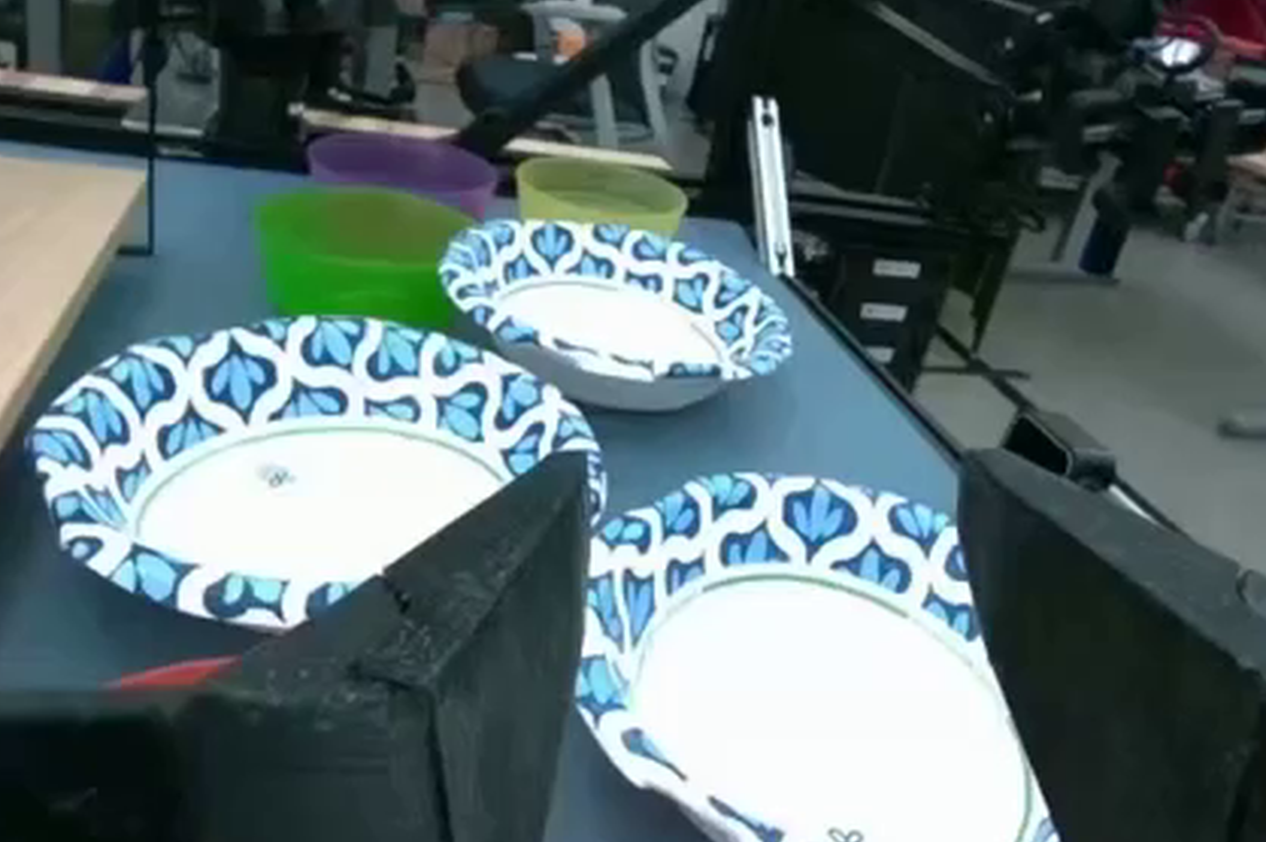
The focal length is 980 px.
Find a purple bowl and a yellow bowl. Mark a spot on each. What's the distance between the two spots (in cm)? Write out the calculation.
Purple bowl: pixel (425, 168), depth ~ 66.4 cm
Yellow bowl: pixel (589, 192), depth ~ 71.1 cm
Gap across the image ~ 10.7 cm
Depth gap = 71.1 - 66.4 = 4.7 cm
Straight-line distance = sqrt(gap across the image**2 + depth gap**2) = sqrt(10.7**2 + 4.7**2) = 11.7 cm
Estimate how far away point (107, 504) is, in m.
0.320
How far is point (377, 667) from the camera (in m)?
0.061
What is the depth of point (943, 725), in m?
0.340
